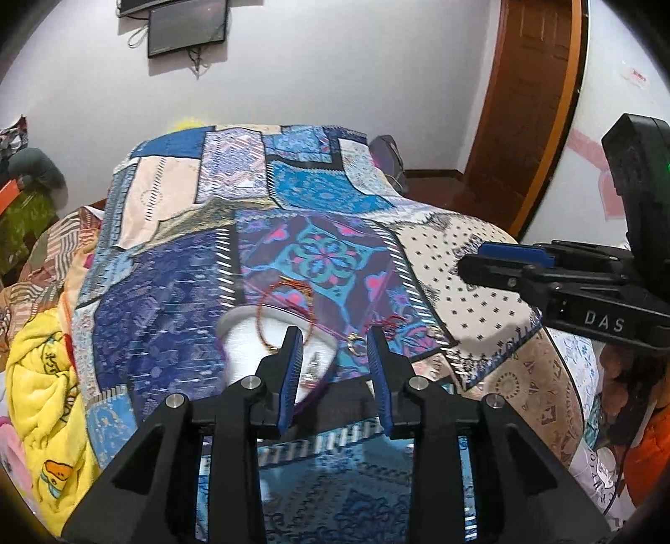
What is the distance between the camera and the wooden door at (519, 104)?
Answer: 48.3 inches
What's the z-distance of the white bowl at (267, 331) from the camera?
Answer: 7.8 inches
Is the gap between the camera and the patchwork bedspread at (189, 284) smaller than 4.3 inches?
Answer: no
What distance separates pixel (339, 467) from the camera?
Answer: 5.6 inches
